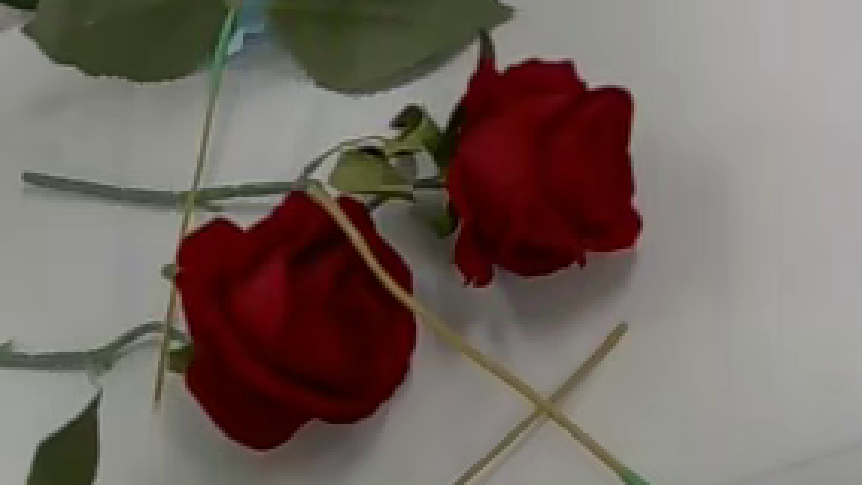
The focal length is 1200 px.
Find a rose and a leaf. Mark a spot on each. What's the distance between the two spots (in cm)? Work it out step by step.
Rose: pixel (538, 162), depth: about 42.7 cm
Leaf: pixel (356, 16), depth: about 54.3 cm
Offset in the image plane: about 9.5 cm
Depth offset = 54.3 - 42.7 = 11.6 cm
Distance = sqrt(offset in the image plane^2 + depth offset^2) = sqrt(9.5^2 + 11.6^2) = 15.0 cm
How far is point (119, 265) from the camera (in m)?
0.547
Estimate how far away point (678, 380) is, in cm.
42.2
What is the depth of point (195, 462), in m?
0.467
